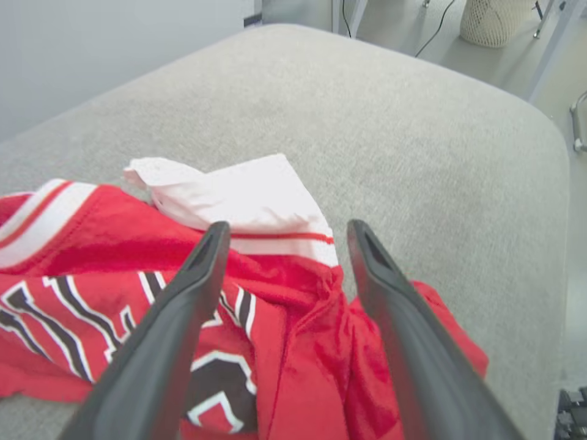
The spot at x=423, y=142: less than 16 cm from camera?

No

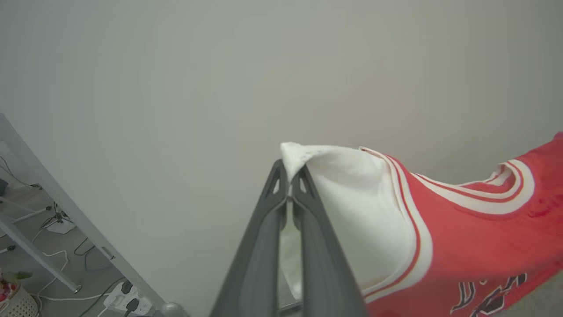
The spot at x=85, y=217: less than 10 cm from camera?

No

